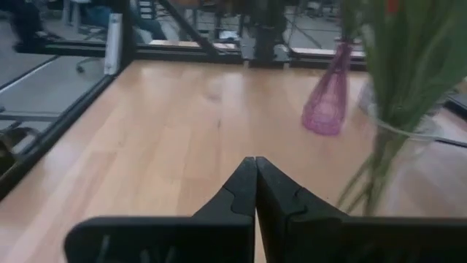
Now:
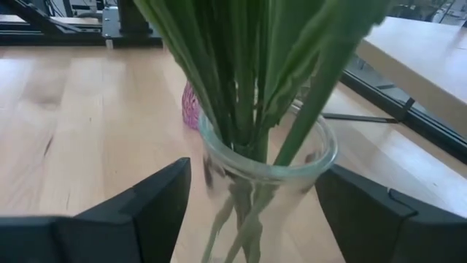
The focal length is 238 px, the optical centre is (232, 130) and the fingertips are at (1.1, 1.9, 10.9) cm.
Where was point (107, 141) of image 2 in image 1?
[252, 127]
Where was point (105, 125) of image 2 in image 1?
[249, 117]
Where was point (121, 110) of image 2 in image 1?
[257, 110]
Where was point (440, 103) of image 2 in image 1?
out of view
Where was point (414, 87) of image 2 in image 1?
out of view
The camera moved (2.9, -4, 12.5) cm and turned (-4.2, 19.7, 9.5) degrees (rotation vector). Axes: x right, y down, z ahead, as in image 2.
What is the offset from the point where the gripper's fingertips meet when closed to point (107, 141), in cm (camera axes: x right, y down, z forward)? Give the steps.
In image 1: (252, 127)
Lens distortion: small
With the camera's turn undone = (252, 127) rotated by (4.2, -19.7, -9.5) degrees = (167, 113)
Disparity in x = 167 − 107 = 60 px
Pixels from centre = 167 − 232 = -65 px
Depth = (focal length × move right − pixels from centre × move ahead) ÷ disparity = (238 × 2.9 − (-65) × 12.5) ÷ 60 = (690.2 − (-812.5)) ÷ 60 = 1502.7 ÷ 60 = 25.0 cm
Right of the camera ≈ -13.3 cm
Down from the camera ≈ 1.2 cm
From the fingertips = (right, down, depth) − fingertips = (-13.3, 1.2, 25.0) − (1.1, 1.9, 10.9) = (-14.4, -0.7, 14.1) cm
Is that point where the fingertips would close? no
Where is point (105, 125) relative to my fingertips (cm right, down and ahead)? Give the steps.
In image 1: (249, 117)
Lens distortion: small
With the camera's turn undone = (249, 117) rotated by (4.2, -19.7, -9.5) degrees = (162, 103)
Disparity in x = 162 − 105 = 57 px
Pixels from centre = 162 − 232 = -70 px
Depth = (focal length × move right − pixels from centre × move ahead) ÷ disparity = (238 × 2.9 − (-70) × 12.5) ÷ 57 = (690.2 − (-875)) ÷ 57 = 1565.2 ÷ 57 = 27.5 cm
Right of the camera ≈ -14.9 cm
Down from the camera ≈ -0.6 cm
From the fingertips = (right, down, depth) − fingertips = (-14.9, -0.6, 27.5) − (1.1, 1.9, 10.9) = (-16.0, -2.5, 16.6) cm
Is that point where the fingertips would close? no
